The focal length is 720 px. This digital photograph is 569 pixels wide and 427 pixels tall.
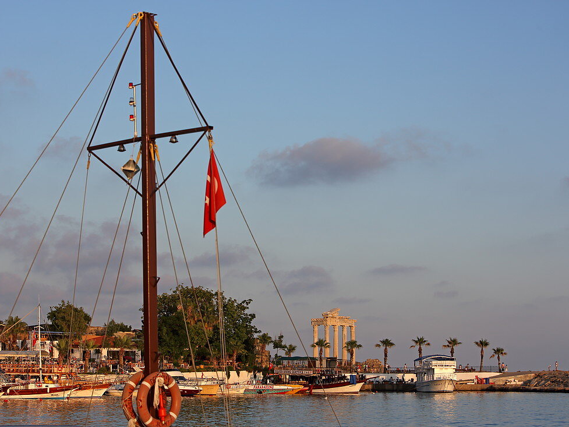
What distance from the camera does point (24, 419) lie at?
5857cm

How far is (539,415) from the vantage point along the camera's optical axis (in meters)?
76.0

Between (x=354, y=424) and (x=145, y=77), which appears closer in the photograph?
(x=145, y=77)

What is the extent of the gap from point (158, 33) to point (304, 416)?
182 ft

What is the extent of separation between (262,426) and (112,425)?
1201 centimetres

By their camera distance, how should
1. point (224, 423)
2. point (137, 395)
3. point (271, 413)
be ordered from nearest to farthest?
point (137, 395) < point (224, 423) < point (271, 413)

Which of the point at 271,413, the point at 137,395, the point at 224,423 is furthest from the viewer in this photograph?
the point at 271,413

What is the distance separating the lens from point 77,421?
185 feet

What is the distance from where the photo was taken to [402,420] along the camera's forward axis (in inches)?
2683

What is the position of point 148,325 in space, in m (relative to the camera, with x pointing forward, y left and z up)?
(17.11, 3.21, -2.65)

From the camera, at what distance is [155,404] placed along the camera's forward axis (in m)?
16.2

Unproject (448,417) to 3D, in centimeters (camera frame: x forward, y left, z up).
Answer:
(7214, -1626, -2026)

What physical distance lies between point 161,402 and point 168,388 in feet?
1.26

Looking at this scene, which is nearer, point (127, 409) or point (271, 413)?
point (127, 409)

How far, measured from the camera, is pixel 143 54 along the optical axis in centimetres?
1813

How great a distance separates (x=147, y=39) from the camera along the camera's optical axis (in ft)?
59.5

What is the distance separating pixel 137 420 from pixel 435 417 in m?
60.1

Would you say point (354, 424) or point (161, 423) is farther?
point (354, 424)

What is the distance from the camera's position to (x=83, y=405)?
75824mm

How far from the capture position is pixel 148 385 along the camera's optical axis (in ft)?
53.5

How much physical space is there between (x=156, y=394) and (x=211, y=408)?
61.5m

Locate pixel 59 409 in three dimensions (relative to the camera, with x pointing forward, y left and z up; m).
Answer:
(70.82, 22.04, -19.18)

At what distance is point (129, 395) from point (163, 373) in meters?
0.92
